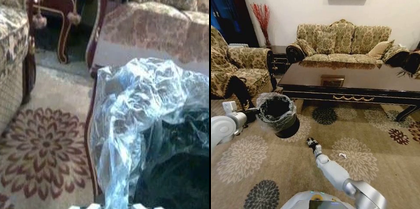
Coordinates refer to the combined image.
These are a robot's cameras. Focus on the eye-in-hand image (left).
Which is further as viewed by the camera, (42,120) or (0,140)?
(42,120)

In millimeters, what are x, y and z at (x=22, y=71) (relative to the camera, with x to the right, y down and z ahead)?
(-436, -130, 1230)

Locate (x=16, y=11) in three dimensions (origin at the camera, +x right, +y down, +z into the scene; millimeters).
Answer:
(-406, -321, 1079)

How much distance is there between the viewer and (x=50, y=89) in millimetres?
1631

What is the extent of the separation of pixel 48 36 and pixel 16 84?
0.771 meters

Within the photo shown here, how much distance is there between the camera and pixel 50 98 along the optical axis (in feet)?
5.020

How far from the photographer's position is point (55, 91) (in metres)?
1.619

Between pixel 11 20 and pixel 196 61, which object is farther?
pixel 11 20

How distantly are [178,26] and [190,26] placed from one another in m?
0.110

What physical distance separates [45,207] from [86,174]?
243mm

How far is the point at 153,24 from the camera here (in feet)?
3.778

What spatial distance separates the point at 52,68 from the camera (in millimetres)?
1890

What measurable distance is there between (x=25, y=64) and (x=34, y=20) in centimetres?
25.5

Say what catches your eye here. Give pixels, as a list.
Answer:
- crinkly clear plastic liner [155,102]

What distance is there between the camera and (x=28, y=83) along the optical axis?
1.342 m

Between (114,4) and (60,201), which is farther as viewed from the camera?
(114,4)

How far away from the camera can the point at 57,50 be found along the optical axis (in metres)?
1.926

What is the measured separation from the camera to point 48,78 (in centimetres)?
173.6
